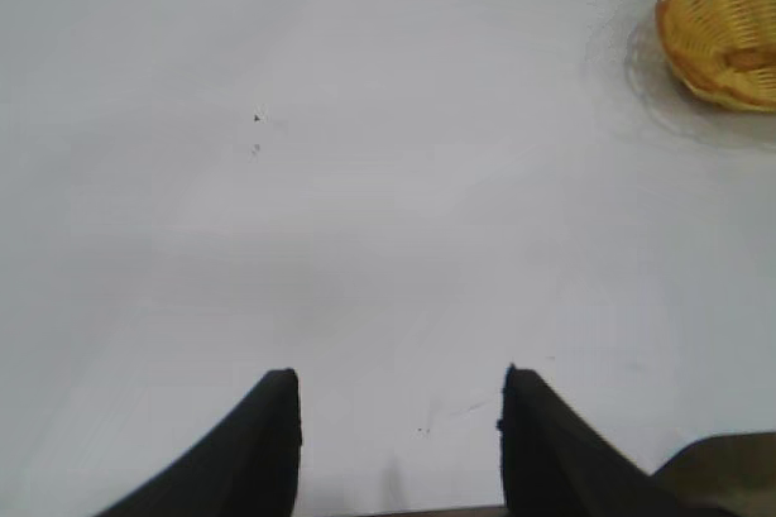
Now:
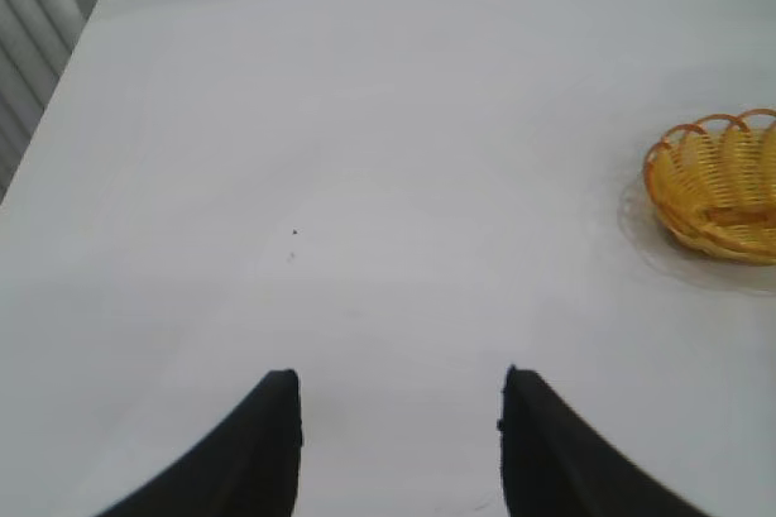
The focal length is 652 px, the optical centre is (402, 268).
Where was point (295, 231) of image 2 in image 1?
[259, 118]
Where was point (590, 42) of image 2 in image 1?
out of view
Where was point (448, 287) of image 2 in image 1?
[433, 168]
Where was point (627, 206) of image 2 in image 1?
[635, 54]
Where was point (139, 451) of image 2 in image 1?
[119, 373]
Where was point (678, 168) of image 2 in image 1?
[695, 4]
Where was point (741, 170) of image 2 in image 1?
[769, 0]
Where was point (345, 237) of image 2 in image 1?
[315, 115]
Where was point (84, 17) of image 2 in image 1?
out of view
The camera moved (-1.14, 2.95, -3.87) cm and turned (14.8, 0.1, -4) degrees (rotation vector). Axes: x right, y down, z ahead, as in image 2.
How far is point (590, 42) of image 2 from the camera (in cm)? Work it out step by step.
Same point in image 1: out of view, so can't triangulate
Depth by eye ≈ 56.9 cm
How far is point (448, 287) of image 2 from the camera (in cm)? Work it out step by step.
Same point in image 1: (433, 168)
Lens distortion: small
Without the rotation = (433, 168) rotated by (-14.8, -0.1, 4) degrees = (433, 340)
Parallax in y = 340 - 287 = 53 px
Pixels from centre = 340 - 268 = 72 px
Depth = (focal length * move down - pixels from centre * move ahead) / parallax = (652 * 2.95 - 72 * (-3.87)) / 53 = (1923.4 - (-278.64)) / 53 = 2202.04 / 53 = 41.5 cm
